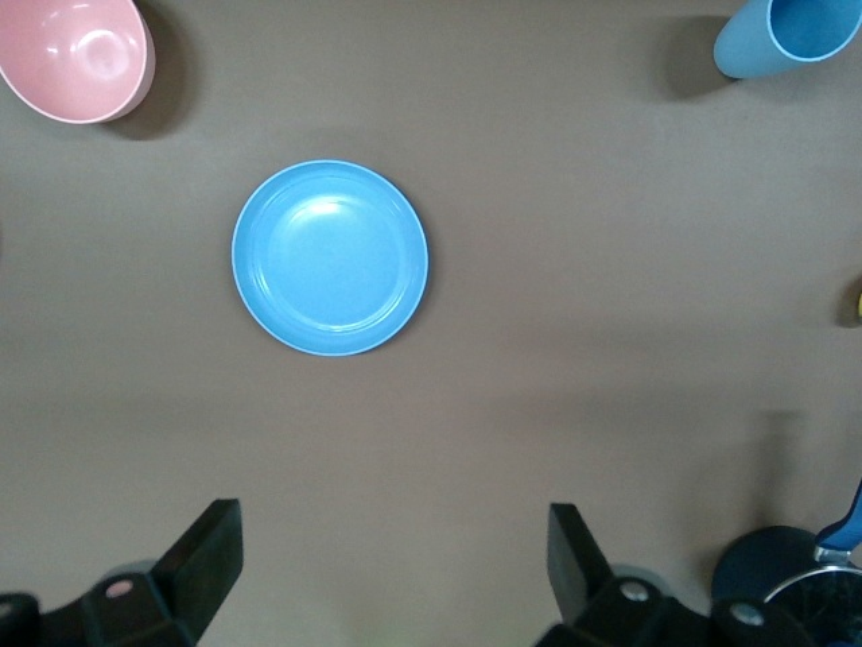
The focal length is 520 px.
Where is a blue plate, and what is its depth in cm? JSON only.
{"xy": [330, 248], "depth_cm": 54.3}
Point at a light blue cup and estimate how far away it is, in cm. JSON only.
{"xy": [761, 27], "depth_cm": 43.9}
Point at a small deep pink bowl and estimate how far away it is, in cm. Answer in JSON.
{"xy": [76, 57], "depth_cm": 49.8}
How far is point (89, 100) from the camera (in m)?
0.50
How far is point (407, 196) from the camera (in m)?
0.54
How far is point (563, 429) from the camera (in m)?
0.60
